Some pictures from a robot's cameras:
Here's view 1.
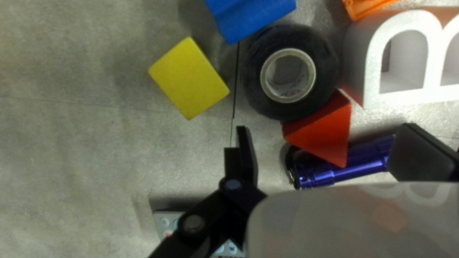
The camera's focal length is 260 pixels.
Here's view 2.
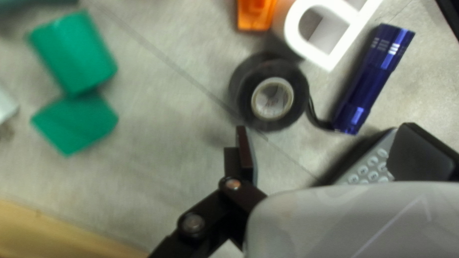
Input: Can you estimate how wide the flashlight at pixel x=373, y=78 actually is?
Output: 24 mm
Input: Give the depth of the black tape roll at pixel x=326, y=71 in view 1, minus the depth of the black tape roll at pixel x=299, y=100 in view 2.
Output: -53 mm
